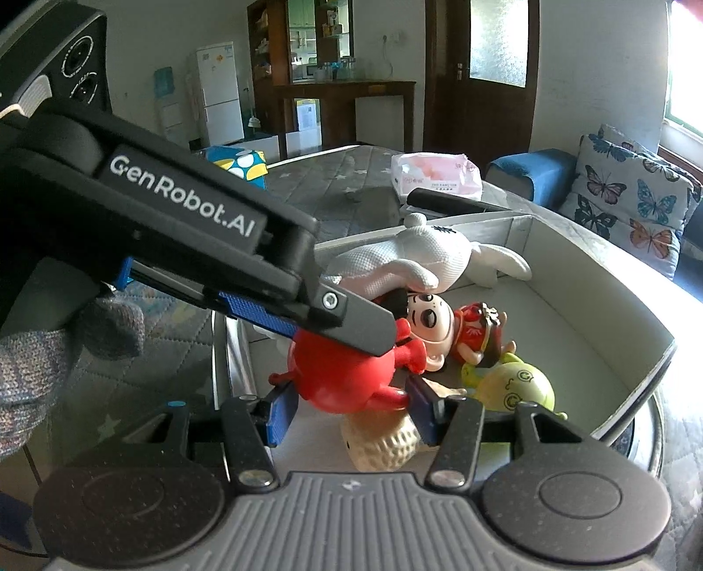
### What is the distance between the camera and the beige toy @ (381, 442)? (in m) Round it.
Close to 0.14 m.

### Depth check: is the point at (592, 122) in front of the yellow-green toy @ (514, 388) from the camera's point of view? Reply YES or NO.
NO

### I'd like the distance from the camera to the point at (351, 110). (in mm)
I'd say 2593 mm.

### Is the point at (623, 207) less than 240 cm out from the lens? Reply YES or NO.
YES

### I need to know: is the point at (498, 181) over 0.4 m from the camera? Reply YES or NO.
YES

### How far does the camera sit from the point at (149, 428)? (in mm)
It's 69 mm away.

